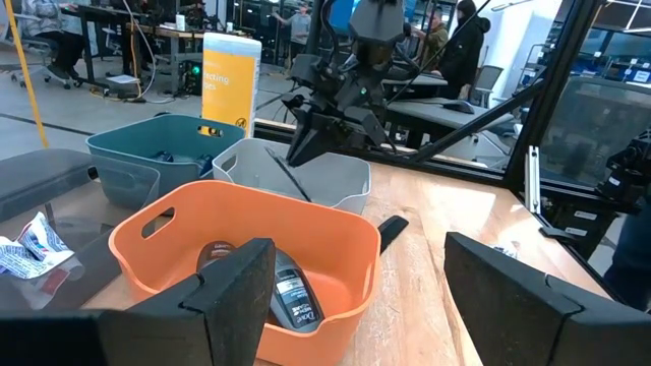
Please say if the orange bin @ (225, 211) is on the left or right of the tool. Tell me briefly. Left, that's it.
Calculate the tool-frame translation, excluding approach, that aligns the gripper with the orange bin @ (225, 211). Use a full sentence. The gripper should go 12.2 cm to the left and 9.2 cm down.
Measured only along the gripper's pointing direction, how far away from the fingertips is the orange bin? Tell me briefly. I'd say 22.7 cm.
